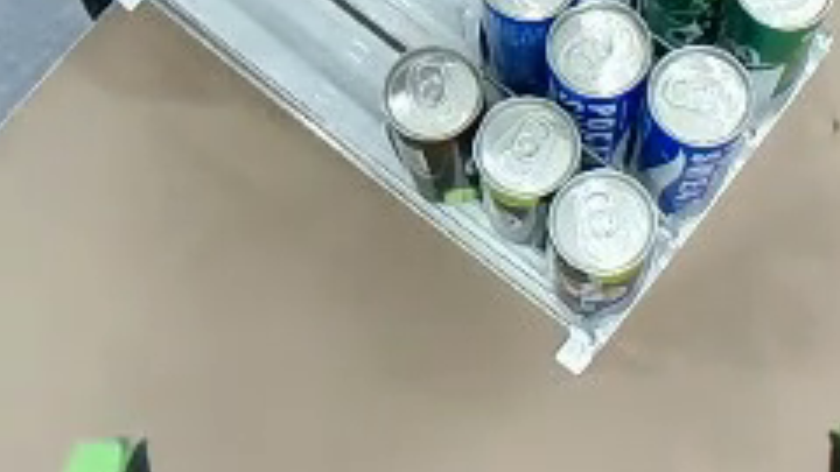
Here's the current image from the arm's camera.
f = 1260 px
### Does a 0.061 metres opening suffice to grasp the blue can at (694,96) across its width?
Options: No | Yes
Yes

